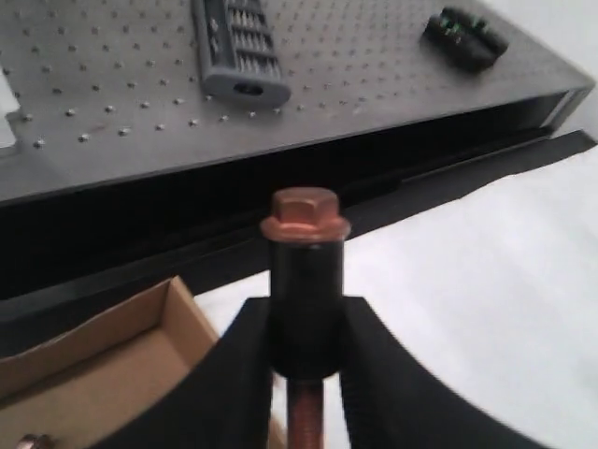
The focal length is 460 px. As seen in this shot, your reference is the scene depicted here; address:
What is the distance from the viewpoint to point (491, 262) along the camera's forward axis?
41.0cm

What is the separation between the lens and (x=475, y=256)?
0.409m

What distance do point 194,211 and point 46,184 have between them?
0.101m

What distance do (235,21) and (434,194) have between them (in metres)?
0.251

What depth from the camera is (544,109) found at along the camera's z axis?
612mm

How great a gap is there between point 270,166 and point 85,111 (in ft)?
0.426

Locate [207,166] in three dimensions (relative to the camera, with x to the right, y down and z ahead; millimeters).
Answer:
(-62, -25, 310)

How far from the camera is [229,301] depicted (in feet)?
0.998

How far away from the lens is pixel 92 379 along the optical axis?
0.245m

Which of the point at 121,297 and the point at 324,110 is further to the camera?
the point at 324,110

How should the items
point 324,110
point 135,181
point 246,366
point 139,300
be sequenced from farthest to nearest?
point 324,110 > point 135,181 > point 139,300 > point 246,366

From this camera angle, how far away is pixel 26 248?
0.266 metres

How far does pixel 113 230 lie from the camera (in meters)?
0.298

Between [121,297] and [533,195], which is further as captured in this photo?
[533,195]

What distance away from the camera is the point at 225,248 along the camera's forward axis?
13.52 inches

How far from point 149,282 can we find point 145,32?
215 millimetres

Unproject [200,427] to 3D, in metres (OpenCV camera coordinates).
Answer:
(-0.014, 0.031, 0.064)
